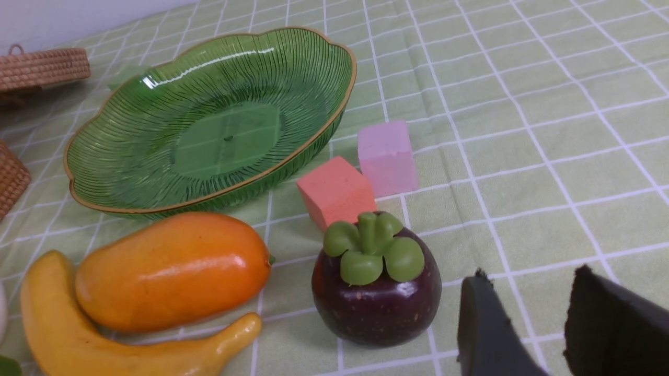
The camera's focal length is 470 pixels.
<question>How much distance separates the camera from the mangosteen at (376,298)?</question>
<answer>About 0.212 m</answer>
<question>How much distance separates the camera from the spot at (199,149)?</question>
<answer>About 0.430 m</answer>
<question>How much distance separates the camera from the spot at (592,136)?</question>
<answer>About 0.319 m</answer>
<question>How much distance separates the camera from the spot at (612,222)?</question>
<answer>About 0.268 m</answer>
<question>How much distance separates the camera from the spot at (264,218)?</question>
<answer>About 0.344 m</answer>
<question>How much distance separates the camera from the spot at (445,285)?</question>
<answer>About 0.265 m</answer>
